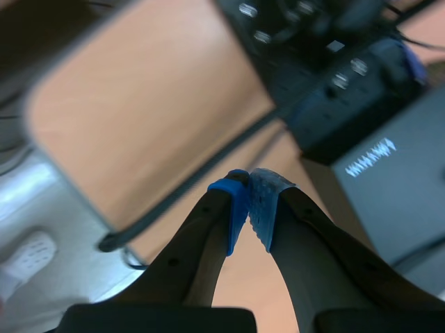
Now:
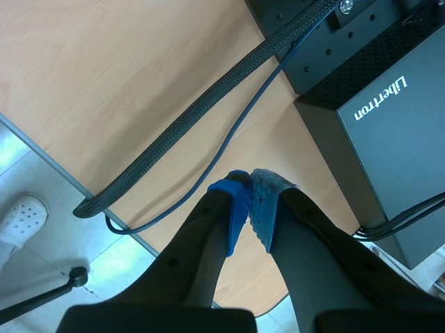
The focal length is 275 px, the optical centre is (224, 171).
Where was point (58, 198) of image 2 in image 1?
[68, 234]
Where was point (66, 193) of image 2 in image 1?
[78, 230]
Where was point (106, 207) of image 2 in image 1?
[127, 242]
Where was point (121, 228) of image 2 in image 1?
[138, 263]
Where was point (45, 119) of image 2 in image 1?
[86, 163]
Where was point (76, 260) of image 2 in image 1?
[77, 299]
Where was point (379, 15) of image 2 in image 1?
[368, 88]
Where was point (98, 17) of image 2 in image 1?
[139, 85]
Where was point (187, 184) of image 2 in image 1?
hidden
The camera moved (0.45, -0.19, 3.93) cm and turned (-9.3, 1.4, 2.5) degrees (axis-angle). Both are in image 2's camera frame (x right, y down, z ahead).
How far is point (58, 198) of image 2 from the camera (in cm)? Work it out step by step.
Same point in image 1: (68, 234)
Lens distortion: small
With the camera's turn undone = (68, 234) rotated by (9.3, -1.4, -2.5) degrees = (65, 196)
Disparity in x = 65 - 58 = 7 px, too small to triangulate
Depth ~ 95.2 cm
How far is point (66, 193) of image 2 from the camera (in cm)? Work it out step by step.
Same point in image 1: (78, 230)
Lens distortion: small
With the camera's turn undone = (78, 230) rotated by (9.3, -1.4, -2.5) degrees = (75, 191)
Disparity in x = 75 - 66 = 9 px, too small to triangulate
Depth ~ 95.5 cm
